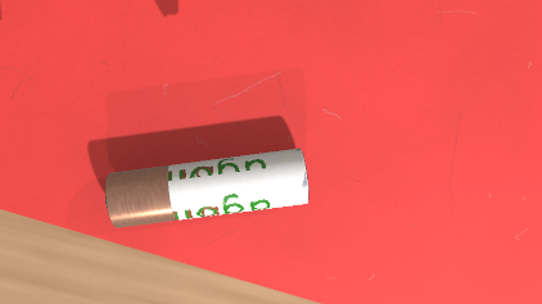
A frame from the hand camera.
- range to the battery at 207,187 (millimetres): 132
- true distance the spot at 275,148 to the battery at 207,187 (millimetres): 24
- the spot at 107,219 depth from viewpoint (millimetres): 146
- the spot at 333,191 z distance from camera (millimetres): 149
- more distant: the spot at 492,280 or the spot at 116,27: spot at 492,280
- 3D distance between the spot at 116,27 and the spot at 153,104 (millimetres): 21
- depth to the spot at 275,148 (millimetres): 145
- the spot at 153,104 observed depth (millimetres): 141
